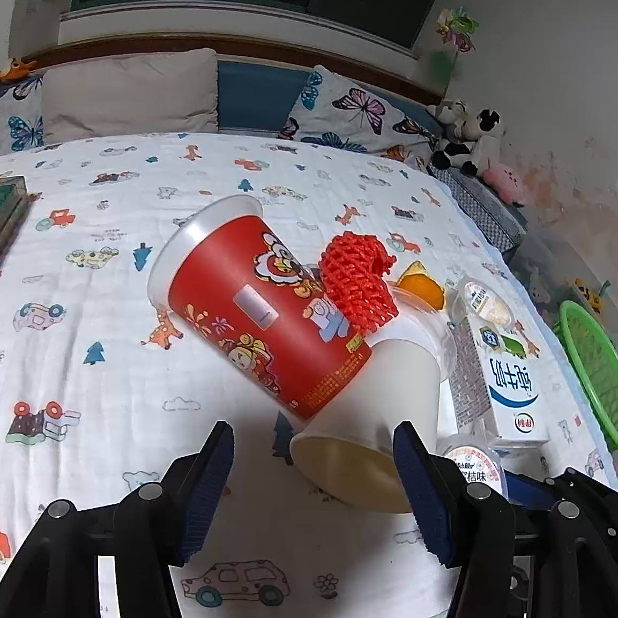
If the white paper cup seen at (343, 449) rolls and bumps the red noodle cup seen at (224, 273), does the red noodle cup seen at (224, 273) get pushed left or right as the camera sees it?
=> Left.
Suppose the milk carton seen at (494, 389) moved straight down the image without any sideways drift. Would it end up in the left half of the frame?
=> No.
